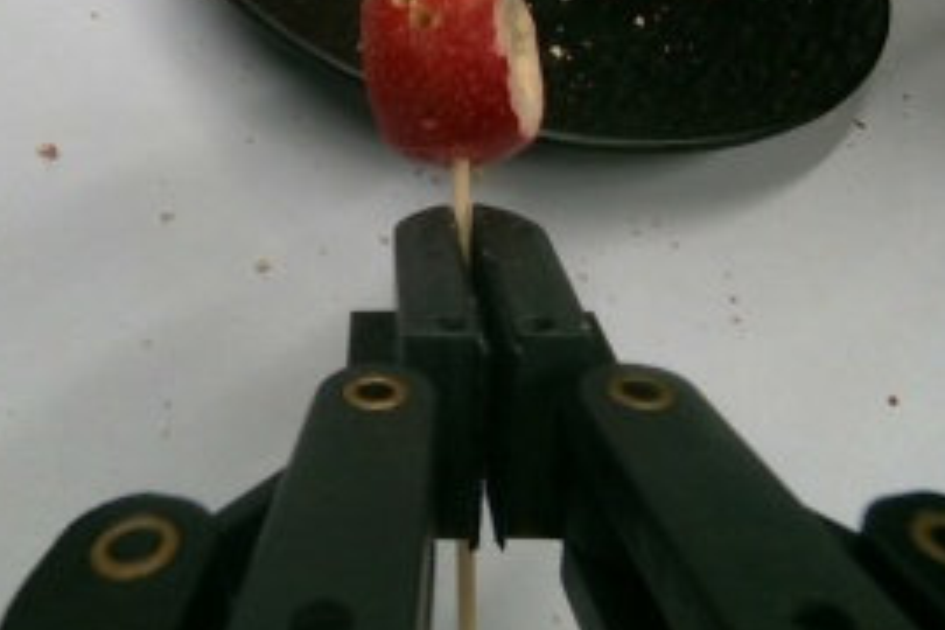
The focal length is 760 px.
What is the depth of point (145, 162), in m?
0.170
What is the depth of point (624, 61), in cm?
19.5
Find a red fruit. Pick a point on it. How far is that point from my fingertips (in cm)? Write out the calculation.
Where the fingertips would meet: pixel (450, 278), depth ~ 11.4 cm
Red fruit: pixel (449, 50), depth ~ 8.4 cm
Forward = object depth - fingertip depth = 8.4 - 11.4 = -3.0 cm
Right of the fingertips ~ -0.3 cm
Down from the fingertips ~ -2.7 cm
Straight-line distance = sqrt(forward**2 + right**2 + down**2) = sqrt((-3.0)**2 + (-0.3)**2 + (-2.7)**2) = 4.0 cm
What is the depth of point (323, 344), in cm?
14.9
